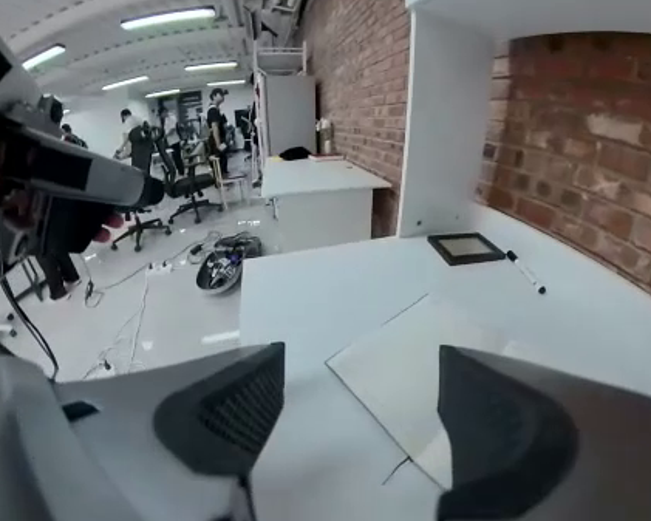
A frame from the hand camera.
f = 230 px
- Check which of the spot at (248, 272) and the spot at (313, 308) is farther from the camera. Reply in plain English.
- The more distant is the spot at (248, 272).
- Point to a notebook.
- (409, 371)
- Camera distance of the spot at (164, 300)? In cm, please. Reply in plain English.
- It's roughly 152.3 centimetres from the lens.
